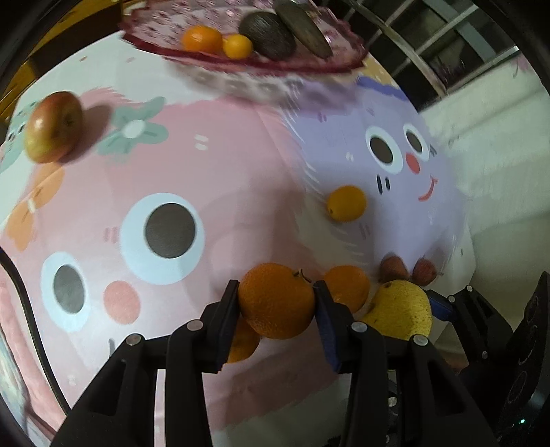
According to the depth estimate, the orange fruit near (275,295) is 9.8cm from the camera.
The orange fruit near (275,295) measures 3.8cm across.
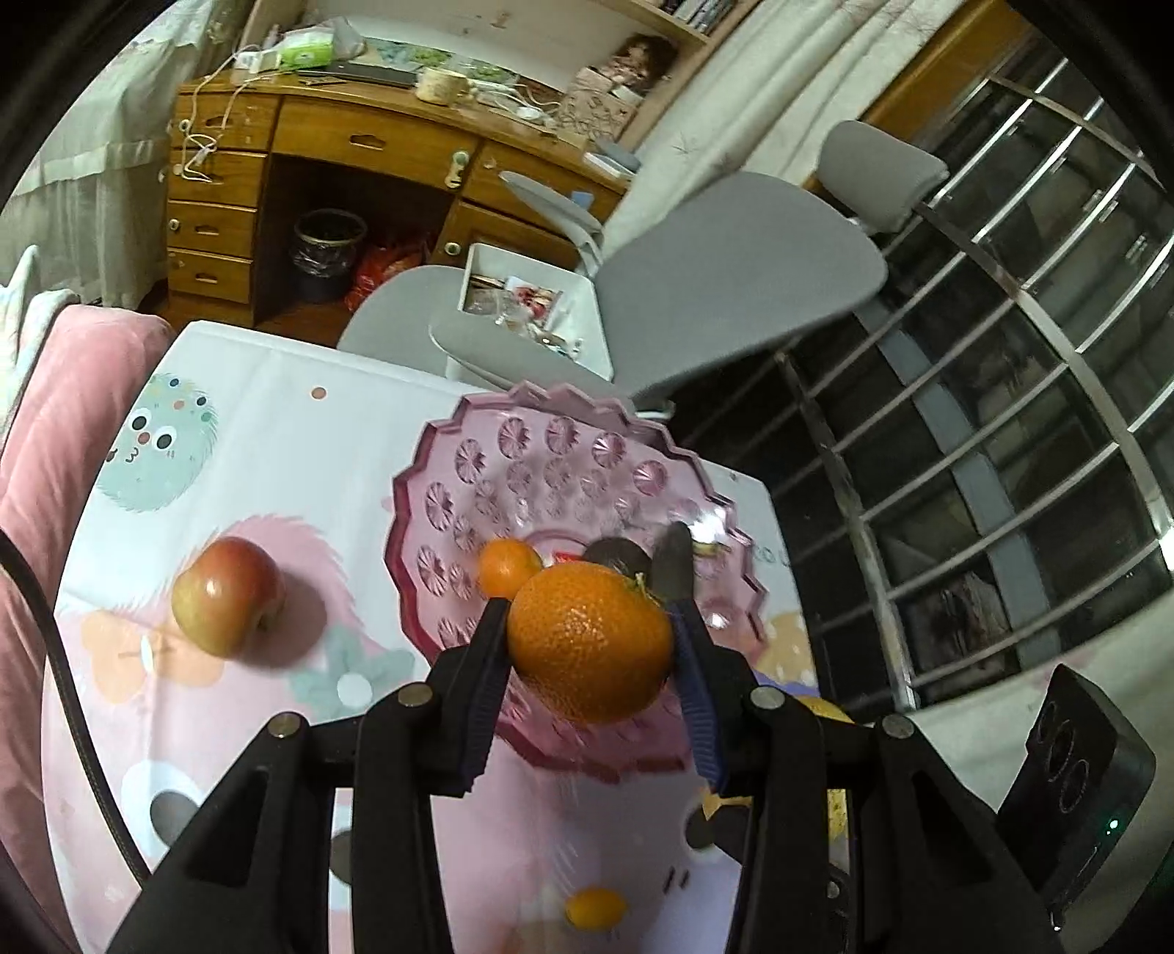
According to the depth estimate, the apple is 16.4cm from the camera.
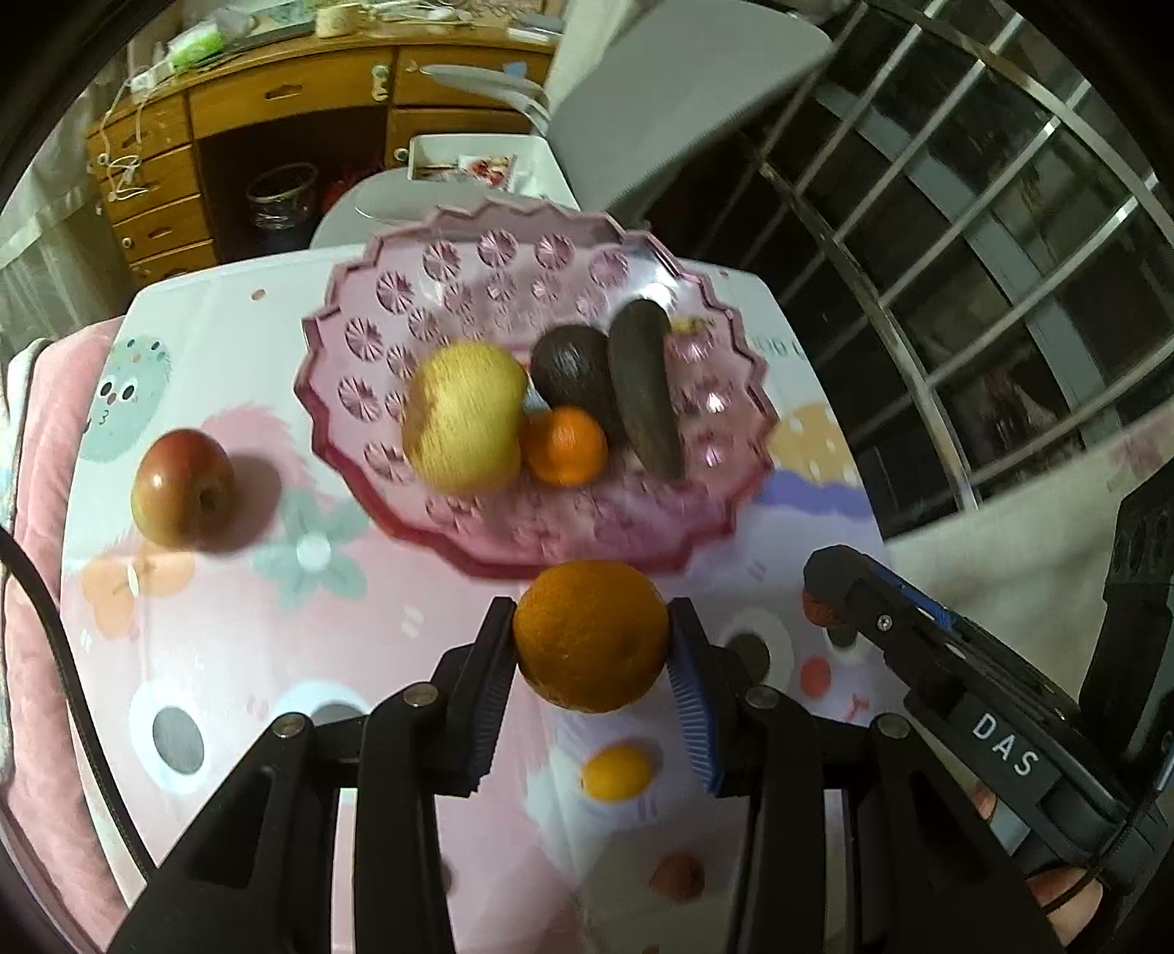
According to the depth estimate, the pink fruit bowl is 29.5cm from the camera.
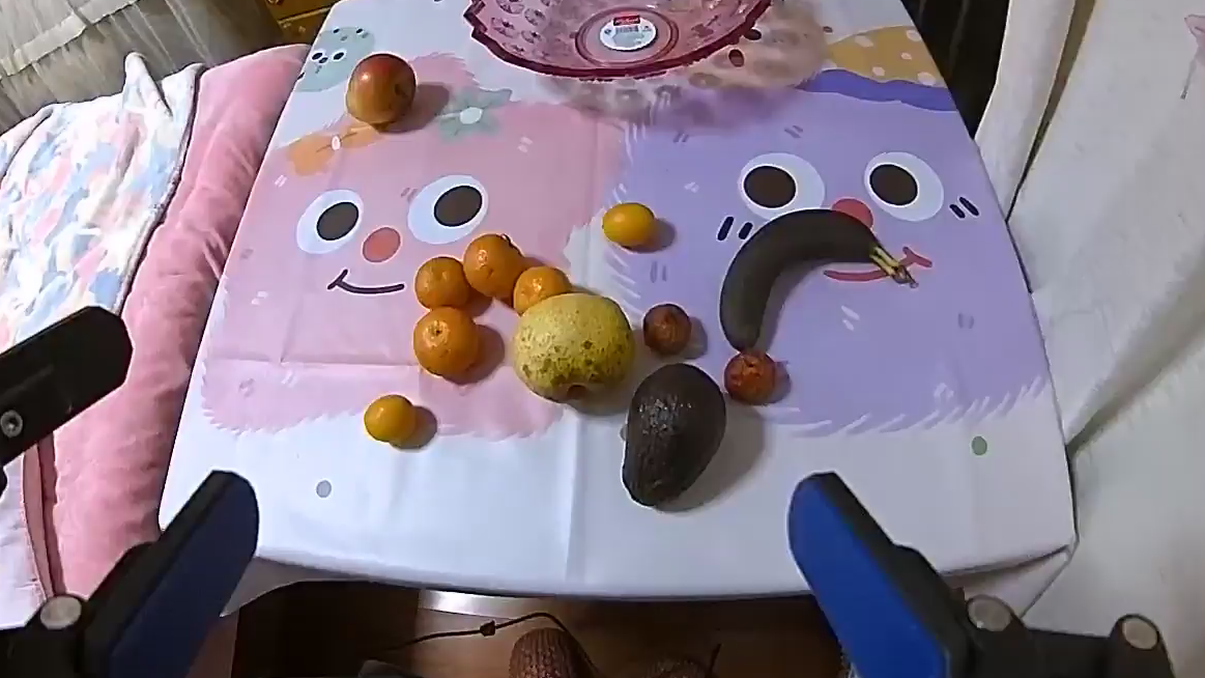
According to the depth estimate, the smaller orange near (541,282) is 41.6cm from the camera.
